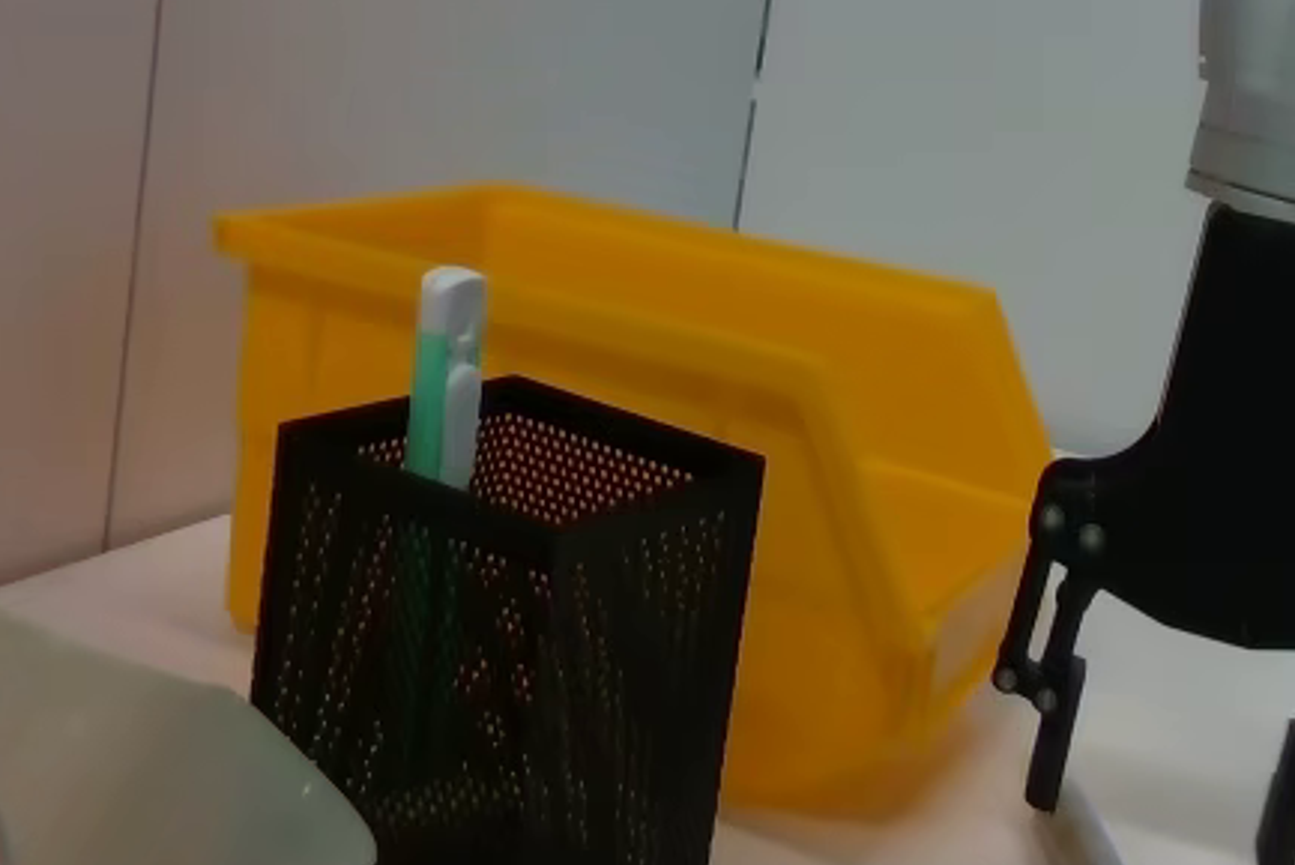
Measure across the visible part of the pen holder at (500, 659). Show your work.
Real size ≈ 9.6 cm
Opposite edges: (262, 617), (735, 670)
Apparent size = √((735 - 262)² + (670 - 617)²) = 476 px
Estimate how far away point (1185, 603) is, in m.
0.415
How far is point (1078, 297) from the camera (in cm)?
85.3
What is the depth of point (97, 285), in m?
0.546
